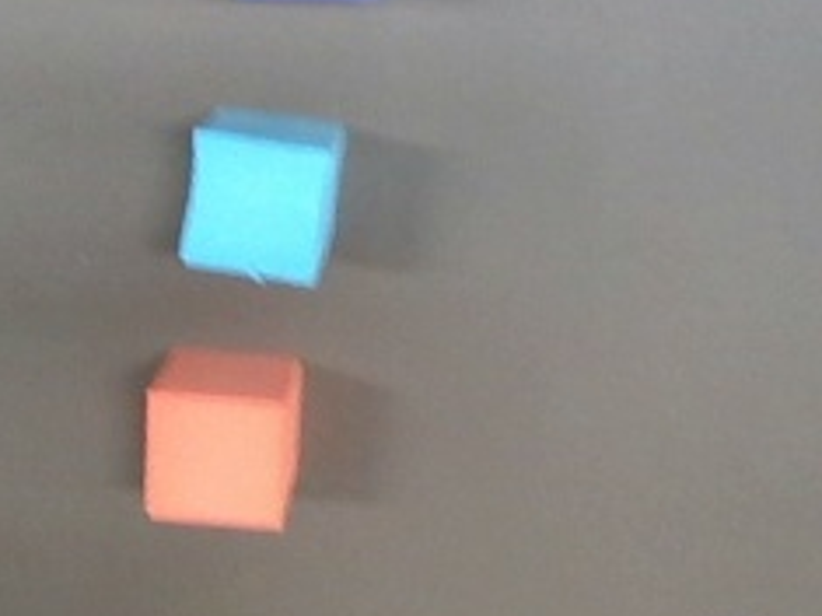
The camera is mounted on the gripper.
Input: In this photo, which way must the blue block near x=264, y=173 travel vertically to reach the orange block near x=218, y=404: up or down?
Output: Down.
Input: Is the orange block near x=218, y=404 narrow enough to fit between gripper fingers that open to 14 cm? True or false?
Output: True.
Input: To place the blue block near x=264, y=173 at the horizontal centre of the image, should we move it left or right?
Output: Right.
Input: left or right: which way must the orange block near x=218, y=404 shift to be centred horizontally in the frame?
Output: Right.
